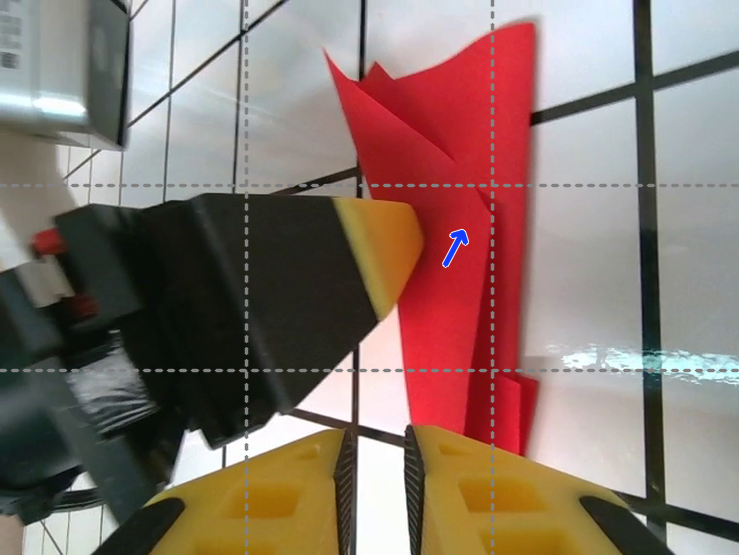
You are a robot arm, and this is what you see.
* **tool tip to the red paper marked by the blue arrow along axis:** 6.6 cm
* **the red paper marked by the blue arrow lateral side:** right
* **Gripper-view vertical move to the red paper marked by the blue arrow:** up
